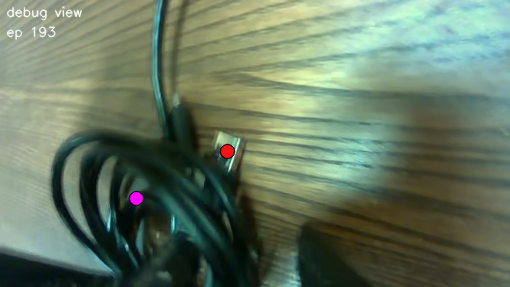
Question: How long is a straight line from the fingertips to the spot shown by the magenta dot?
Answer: 7.3 cm

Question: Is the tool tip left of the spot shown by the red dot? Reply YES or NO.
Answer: NO

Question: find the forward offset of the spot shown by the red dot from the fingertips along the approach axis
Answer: 2.9 cm

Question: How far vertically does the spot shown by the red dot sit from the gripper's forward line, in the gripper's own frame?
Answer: Up by 2.1 cm

